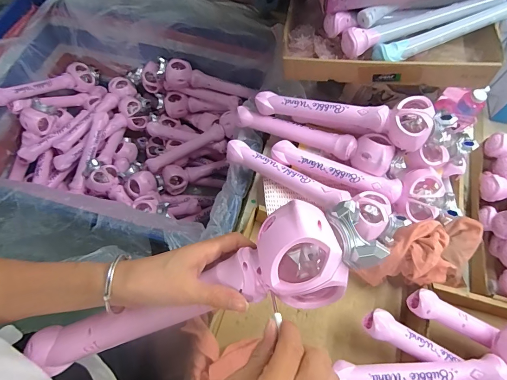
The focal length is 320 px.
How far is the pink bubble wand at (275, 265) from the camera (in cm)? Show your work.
Endpoints: (43, 371), (360, 208)
True size: about 34.3 cm
Size in the image = sqrt((360 - 43)^2 + (371 - 208)^2) = 356 px
Distance = focal length * true size / size in the image = 320 * 34.3 / 356 = 30.8 cm
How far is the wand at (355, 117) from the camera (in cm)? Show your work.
Endpoints: (258, 111), (432, 130)
True size: about 35.2 cm
Size in the image = sqrt((432 - 258)^2 + (130 - 111)^2) = 175 px
Distance = focal length * true size / size in the image = 320 * 35.2 / 175 = 64.4 cm
